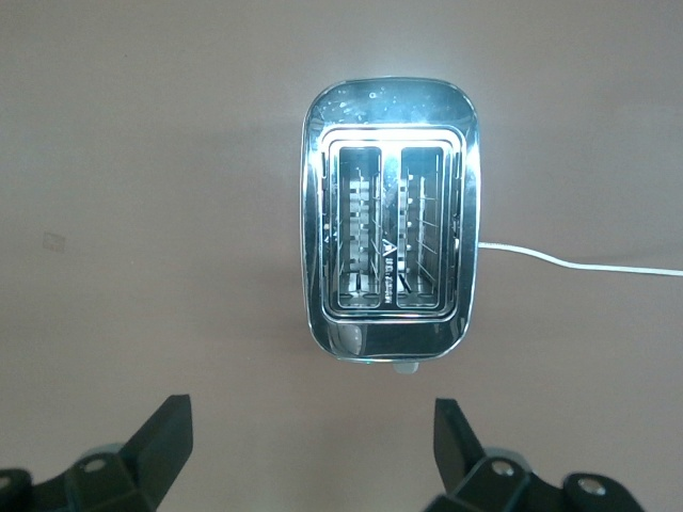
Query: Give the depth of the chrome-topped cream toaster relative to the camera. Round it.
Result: Looks like 37 cm.
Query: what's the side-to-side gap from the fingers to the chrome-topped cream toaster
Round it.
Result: Close to 5 cm right.
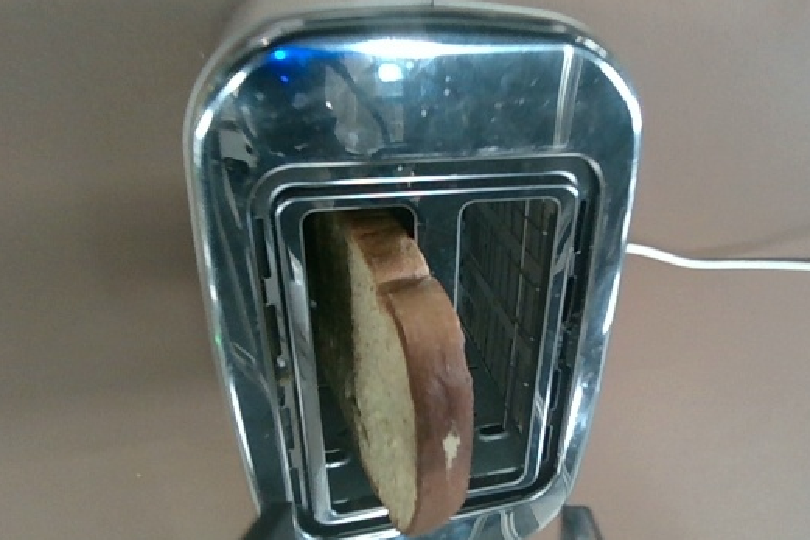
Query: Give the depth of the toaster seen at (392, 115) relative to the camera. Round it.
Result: Looks like 18 cm.
